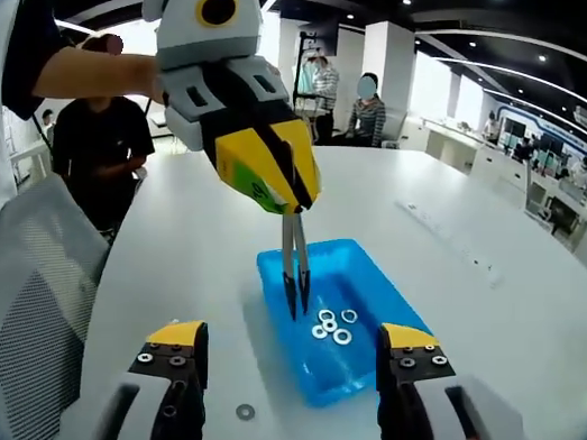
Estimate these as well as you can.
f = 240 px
Query: What's the distance from my viewpoint to the blue container located at <377, 287>?
Result: 0.24 meters.
Query: Pixel <144, 182> vs pixel <449, 323>, which is nearer the lens?
Result: Pixel <449, 323>.
Query: How far off is pixel <144, 182> from the blue container located at <377, 287>?
Result: 0.56 meters.
Query: How far back from the lens is pixel <439, 57>?
Result: 3.65 meters.
Query: I want to know how far pixel <467, 162> is from the camera.
Result: 2.55 meters.
Query: What distance separates pixel <409, 225> from the camera?
Result: 0.43 meters.
Query: Camera distance of pixel <434, 118>?
Result: 4.22 meters.
